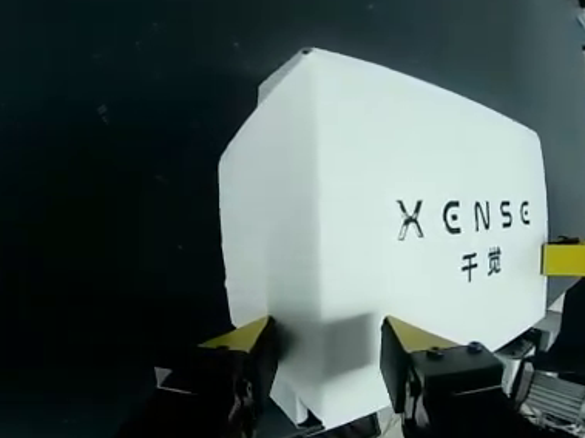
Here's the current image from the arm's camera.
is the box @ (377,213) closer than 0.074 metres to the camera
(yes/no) No
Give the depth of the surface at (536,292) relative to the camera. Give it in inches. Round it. Roughly 7 inches
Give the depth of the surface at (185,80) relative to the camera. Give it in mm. Roughly 124 millimetres
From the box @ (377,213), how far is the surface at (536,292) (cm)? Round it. Roughly 17 centimetres
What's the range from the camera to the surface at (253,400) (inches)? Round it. Roughly 3 inches
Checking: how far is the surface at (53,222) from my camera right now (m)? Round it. Roughly 0.10 metres
